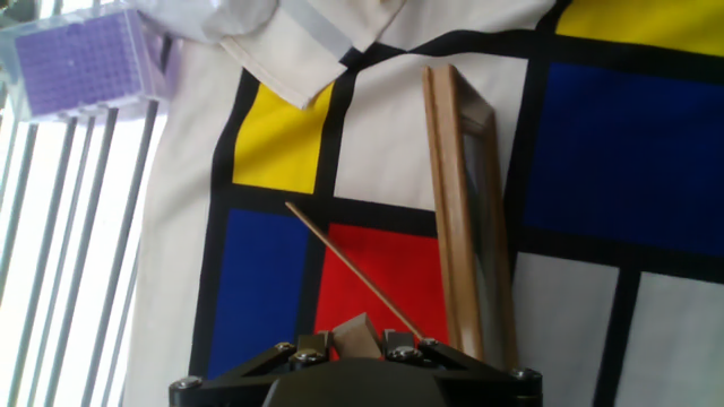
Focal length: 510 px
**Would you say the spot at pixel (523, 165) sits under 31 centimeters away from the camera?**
No.

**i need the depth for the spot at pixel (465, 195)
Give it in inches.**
~10.0 inches.

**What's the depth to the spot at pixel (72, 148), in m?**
~0.528 meters.

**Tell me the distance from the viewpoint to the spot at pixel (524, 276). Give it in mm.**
~504 millimeters.

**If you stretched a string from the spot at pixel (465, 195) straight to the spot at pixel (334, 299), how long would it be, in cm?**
~29.5 centimeters.

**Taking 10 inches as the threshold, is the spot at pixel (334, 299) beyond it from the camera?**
Yes.

